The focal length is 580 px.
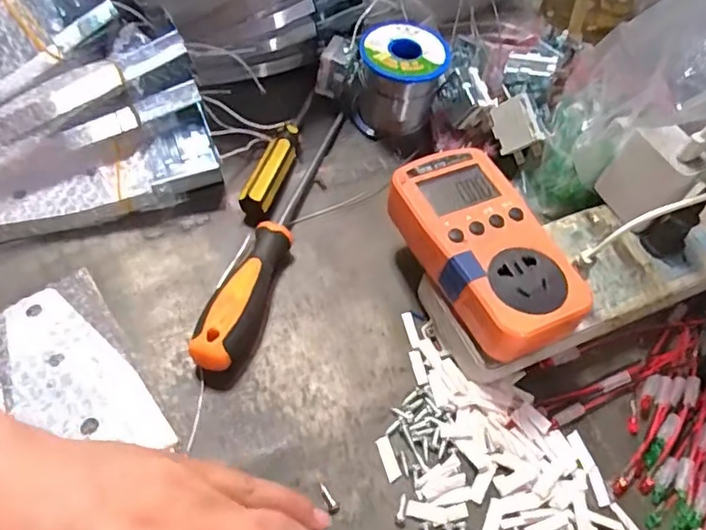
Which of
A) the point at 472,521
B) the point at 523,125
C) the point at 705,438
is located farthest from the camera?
the point at 523,125

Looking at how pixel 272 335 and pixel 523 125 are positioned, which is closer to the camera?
pixel 272 335

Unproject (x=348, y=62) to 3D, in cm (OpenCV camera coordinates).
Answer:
(-0.4, -15.4, 44.0)

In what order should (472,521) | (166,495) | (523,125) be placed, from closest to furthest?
(166,495) < (472,521) < (523,125)

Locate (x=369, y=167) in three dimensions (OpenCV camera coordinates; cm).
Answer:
(1.2, -7.3, 43.2)

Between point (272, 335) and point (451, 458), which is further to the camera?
point (272, 335)

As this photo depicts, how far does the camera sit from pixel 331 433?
1.043ft

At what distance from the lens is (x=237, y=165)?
0.42 m

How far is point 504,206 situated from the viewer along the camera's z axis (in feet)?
1.10

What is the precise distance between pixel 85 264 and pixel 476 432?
0.26 meters

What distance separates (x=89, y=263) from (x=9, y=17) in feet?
0.56

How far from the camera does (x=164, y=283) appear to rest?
1.186 feet

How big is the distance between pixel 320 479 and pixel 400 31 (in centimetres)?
32.2

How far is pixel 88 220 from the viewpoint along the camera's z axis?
36.9cm

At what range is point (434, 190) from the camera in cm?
34.1

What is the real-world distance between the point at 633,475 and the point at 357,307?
180 mm

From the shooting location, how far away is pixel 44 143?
1.174 ft

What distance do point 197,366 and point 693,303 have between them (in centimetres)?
32.3

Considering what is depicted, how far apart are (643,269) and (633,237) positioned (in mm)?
23

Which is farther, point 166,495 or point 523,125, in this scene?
point 523,125

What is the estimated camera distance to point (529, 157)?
0.43 m

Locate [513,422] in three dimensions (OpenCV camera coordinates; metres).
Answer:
(0.089, 0.088, 0.324)

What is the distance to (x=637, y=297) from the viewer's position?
1.152 ft
